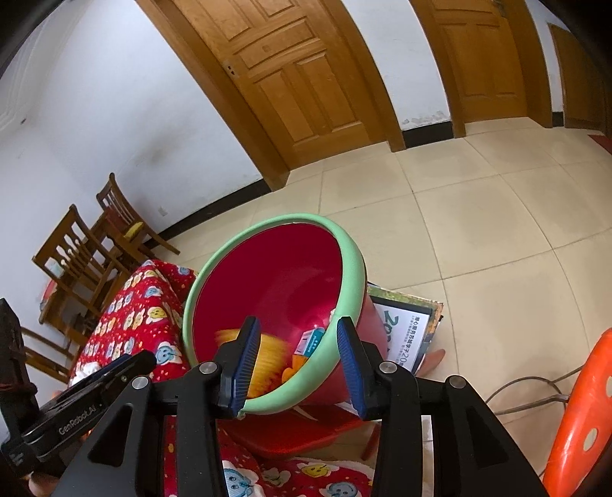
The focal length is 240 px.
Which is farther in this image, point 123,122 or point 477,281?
point 123,122

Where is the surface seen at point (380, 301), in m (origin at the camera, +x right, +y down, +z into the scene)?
(0.152, 0.076, 0.433)

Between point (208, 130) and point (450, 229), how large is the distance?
151.4 centimetres

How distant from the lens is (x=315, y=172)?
1551 millimetres

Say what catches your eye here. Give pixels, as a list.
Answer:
- orange stool (581, 413)
- small carton (312, 340)

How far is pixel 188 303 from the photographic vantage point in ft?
0.981

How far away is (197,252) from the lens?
1.654m

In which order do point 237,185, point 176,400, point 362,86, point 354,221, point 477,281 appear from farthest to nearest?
1. point 237,185
2. point 362,86
3. point 354,221
4. point 477,281
5. point 176,400

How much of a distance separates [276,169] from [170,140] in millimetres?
840

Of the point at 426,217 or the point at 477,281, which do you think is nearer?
the point at 477,281

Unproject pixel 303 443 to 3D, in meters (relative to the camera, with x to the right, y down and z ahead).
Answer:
(0.003, 0.202, 0.207)

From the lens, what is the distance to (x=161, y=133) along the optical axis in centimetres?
132.5

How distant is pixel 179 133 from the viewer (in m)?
1.334

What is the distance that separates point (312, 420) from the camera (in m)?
0.302

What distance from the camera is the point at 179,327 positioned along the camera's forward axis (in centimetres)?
28.9

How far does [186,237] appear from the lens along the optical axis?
1.950 m

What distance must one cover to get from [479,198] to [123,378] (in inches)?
45.90

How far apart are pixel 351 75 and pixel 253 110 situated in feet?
2.341
